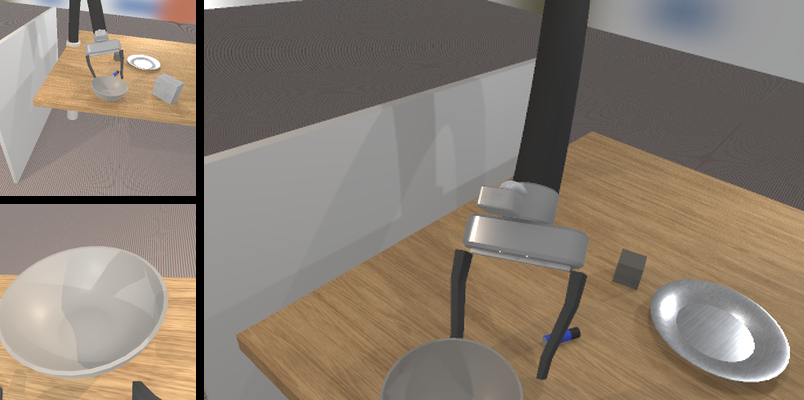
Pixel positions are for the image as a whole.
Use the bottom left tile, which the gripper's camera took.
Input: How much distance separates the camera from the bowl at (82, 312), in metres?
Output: approximately 0.242 metres
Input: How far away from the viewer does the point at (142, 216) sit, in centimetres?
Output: approximately 161.8 centimetres
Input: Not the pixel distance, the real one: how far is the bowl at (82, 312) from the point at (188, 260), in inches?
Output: approximately 44.5 inches
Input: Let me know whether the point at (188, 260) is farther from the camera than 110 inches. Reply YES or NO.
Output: NO
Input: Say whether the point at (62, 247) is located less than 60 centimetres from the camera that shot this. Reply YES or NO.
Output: NO
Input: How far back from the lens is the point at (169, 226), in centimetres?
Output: approximately 148.2 centimetres
